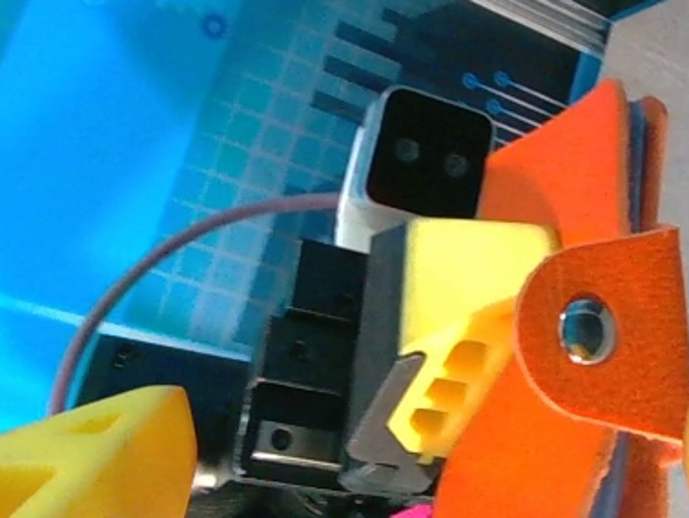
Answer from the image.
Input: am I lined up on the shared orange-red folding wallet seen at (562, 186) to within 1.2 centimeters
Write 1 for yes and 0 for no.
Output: 0
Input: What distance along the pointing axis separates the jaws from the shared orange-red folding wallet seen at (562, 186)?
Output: To be level with the shared orange-red folding wallet seen at (562, 186), the gripper must still advance 0.07 meters.
